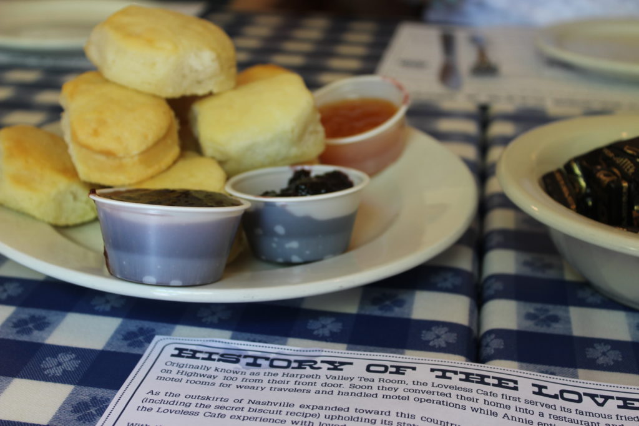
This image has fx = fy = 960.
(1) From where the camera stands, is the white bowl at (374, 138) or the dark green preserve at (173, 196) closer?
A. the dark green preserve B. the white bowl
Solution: A
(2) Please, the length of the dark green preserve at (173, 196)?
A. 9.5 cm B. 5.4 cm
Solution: B
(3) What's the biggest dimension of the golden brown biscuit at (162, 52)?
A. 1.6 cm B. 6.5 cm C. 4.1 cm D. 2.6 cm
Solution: B
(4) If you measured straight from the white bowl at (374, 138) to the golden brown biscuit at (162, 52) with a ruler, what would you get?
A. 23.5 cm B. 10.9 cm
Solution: B
